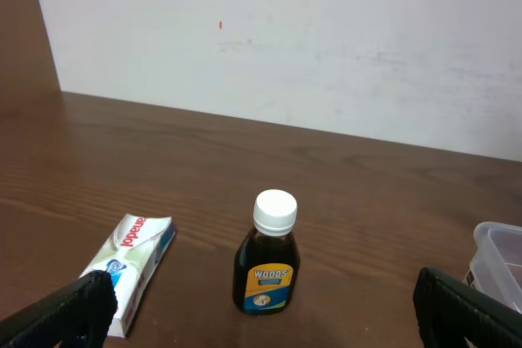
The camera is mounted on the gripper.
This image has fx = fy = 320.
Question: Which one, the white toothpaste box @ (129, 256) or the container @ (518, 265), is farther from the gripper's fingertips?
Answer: the container

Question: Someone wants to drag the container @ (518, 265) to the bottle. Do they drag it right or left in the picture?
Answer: left

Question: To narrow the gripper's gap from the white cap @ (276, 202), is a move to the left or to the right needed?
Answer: right

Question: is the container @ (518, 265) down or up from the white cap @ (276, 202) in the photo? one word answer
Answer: down

